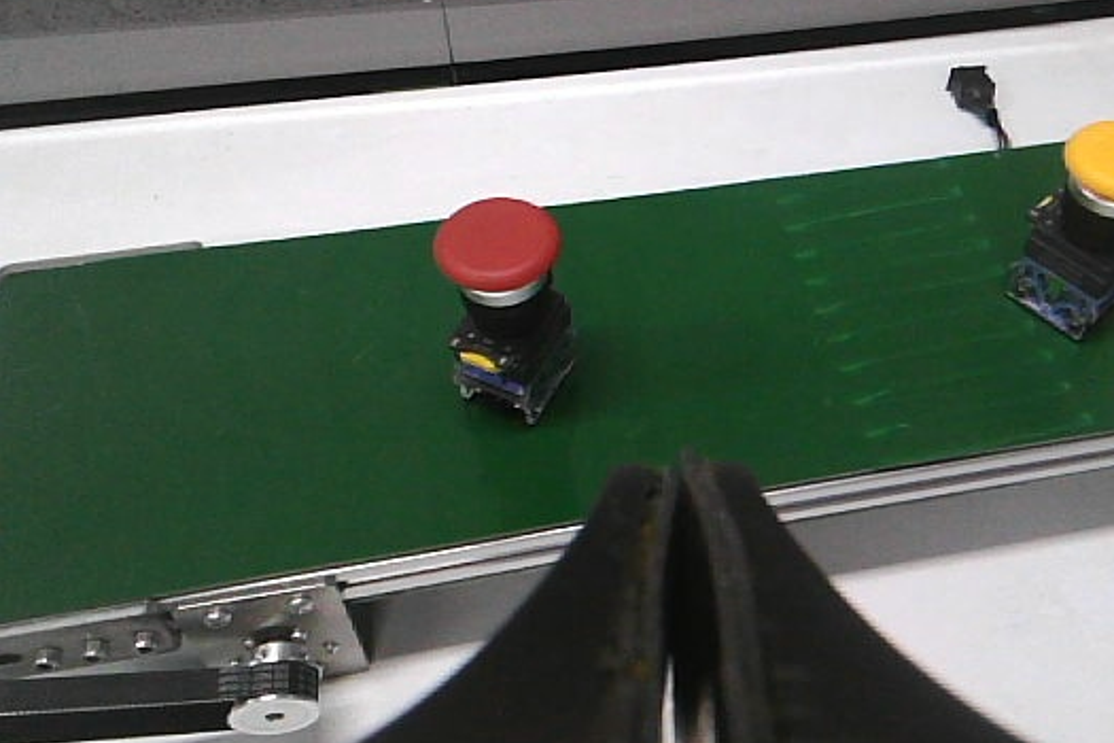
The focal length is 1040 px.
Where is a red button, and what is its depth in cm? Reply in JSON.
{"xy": [497, 245], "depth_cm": 31.4}
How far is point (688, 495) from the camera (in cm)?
11.1
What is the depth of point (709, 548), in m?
0.096
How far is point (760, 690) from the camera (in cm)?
7.2
